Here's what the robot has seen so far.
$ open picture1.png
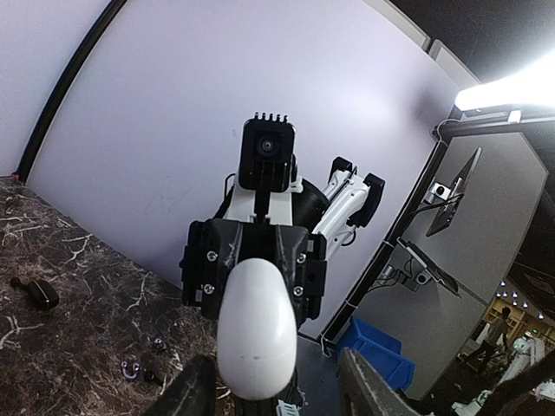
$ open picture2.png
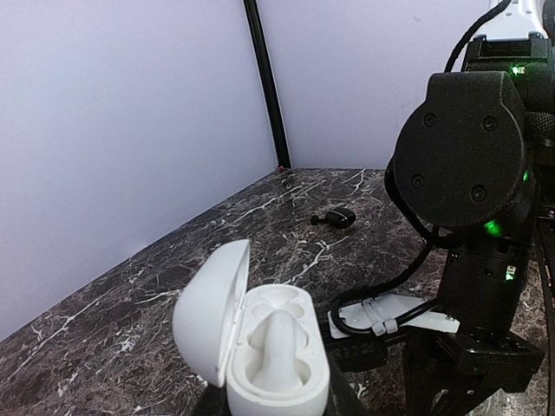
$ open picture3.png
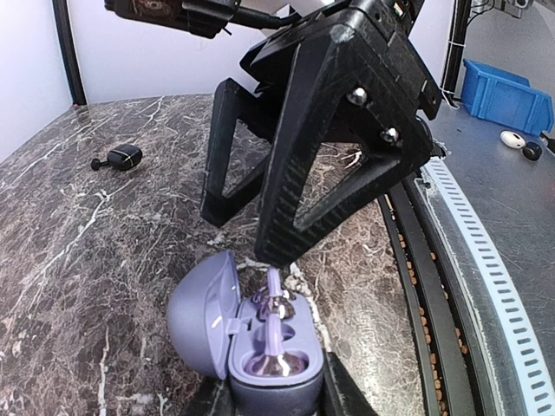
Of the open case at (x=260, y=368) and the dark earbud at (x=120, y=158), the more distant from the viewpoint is the dark earbud.
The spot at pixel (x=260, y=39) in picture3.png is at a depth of 0.617 metres.
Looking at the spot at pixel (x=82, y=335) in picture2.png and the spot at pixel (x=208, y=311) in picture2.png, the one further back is the spot at pixel (x=82, y=335) in picture2.png.
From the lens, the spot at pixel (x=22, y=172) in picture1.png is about 0.645 metres away.
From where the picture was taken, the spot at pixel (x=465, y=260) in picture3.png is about 0.248 metres away.
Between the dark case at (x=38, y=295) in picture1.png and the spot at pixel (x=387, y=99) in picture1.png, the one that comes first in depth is the dark case at (x=38, y=295) in picture1.png.
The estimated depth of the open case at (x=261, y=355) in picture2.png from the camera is 0.064 metres.
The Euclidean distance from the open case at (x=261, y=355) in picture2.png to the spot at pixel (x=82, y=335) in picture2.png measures 0.439 metres.
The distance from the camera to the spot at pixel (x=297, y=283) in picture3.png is 0.243 metres.
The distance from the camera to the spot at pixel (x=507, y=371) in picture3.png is 0.157 metres.
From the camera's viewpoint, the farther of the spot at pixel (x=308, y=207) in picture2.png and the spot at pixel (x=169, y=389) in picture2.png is the spot at pixel (x=308, y=207) in picture2.png.
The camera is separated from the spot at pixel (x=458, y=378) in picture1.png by 3.133 metres.
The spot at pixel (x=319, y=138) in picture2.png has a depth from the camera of 0.927 metres.
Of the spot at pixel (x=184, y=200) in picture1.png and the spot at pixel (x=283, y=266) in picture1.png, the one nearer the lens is the spot at pixel (x=283, y=266) in picture1.png.
